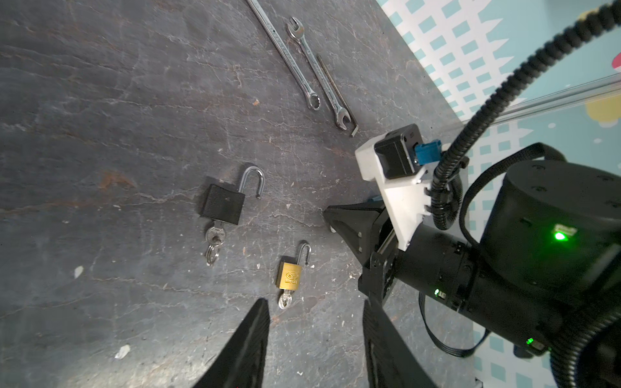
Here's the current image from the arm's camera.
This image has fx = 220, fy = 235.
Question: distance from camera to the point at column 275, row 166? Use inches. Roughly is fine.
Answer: Roughly 10 inches.

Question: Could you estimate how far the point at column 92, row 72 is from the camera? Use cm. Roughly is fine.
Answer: Roughly 16 centimetres.

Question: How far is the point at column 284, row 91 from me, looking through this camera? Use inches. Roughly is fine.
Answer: Roughly 10 inches.

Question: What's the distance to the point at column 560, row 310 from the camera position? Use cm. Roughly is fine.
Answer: Roughly 14 centimetres.

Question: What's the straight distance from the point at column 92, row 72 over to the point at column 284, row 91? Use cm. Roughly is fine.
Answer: Roughly 17 centimetres.

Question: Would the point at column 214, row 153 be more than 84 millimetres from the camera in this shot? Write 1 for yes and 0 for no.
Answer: 1

